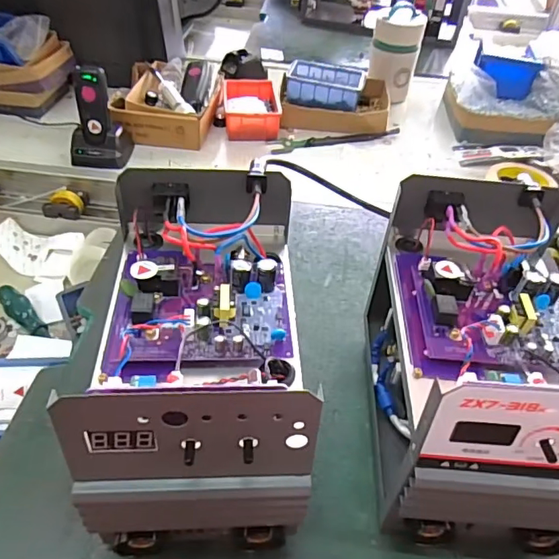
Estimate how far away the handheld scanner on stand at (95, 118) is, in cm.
76.7
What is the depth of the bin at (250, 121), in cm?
91.1
